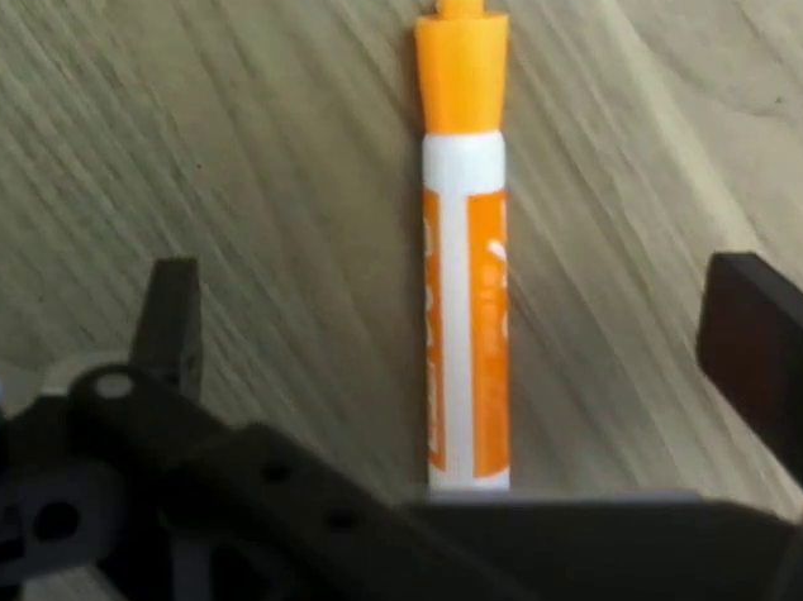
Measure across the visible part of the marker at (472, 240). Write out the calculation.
Physical size ~ 1.7 cm
Edges: (424, 240), (504, 240)
Size in the image = 504 - 424 = 80 px
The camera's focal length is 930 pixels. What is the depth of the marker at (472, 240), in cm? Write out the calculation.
Depth = focal length * physical size / size in the image = 930 * 1.7 / 80 = 19.8 cm
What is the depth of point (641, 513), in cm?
9.5
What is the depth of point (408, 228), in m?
0.210
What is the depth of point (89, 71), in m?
0.209
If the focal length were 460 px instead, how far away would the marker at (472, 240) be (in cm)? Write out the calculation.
Depth = focal length * physical size / size in the image = 460 * 1.7 / 80 = 9.8 cm
